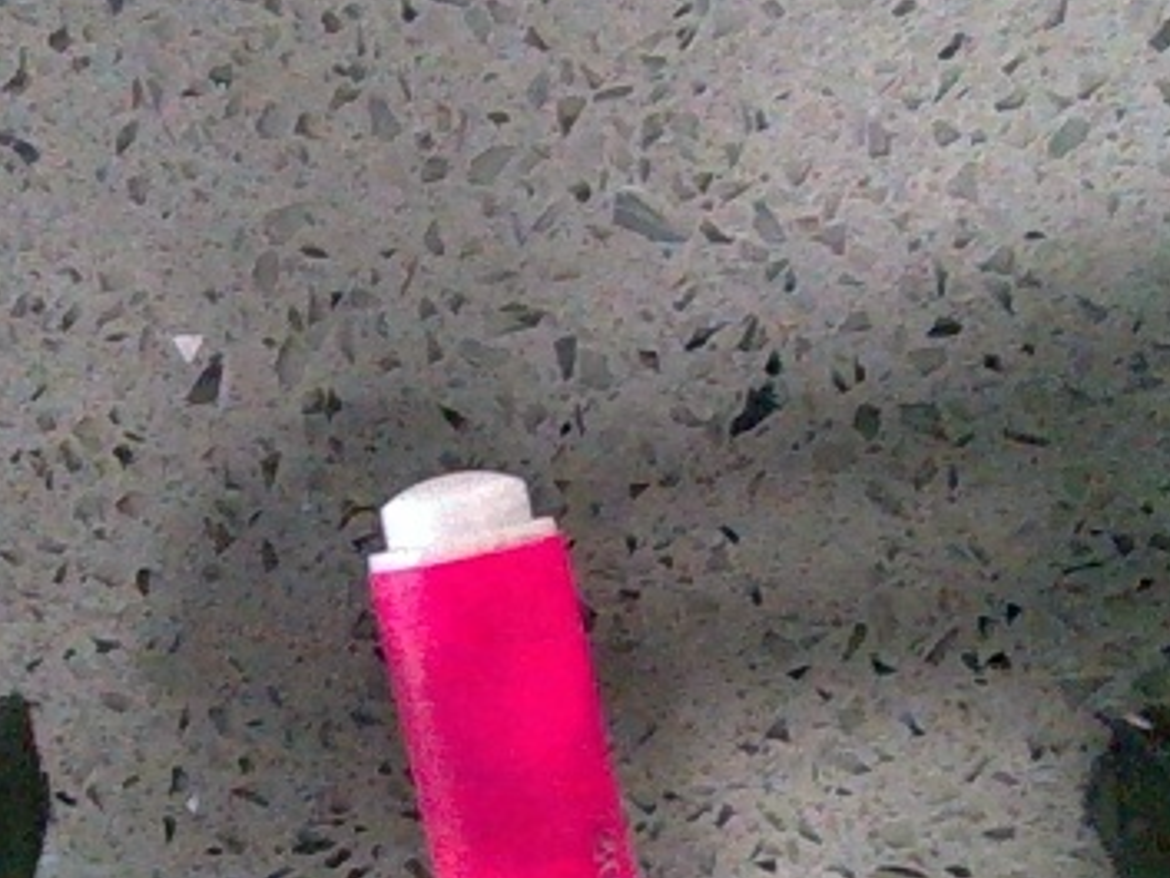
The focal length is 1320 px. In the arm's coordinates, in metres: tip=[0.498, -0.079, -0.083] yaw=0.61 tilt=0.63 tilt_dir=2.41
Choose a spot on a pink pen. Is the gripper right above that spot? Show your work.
Pink pen: at (531, 863)
Spot straight below the gripper: (547, 737)
Error right in the image ≈ -0.001 m
Error up in the image ≈ -0.010 m
Image right, in the arm's axes = (cos(yaw), sin(yaw)) = (cos(0.61), sin(0.61)) = (0.820, 0.573)
Image up, in the arm's axes = (-sin(yaw), cos(yaw)) = (-0.573, 0.820)
Move = error right × image right + error up × image up = -0.001 × (0.820, 0.573) + (-0.010) × (-0.573, 0.820) = (0.005, -0.009) m
Goal = tip + move = (0.498, -0.079) + (0.005, -0.009) = (0.503, -0.088) m
Length of the move = √(0.005² + (-0.009)²) = 0.010 m
Lined up (within 0.02 m)? 0.010 < 0.02, so yes
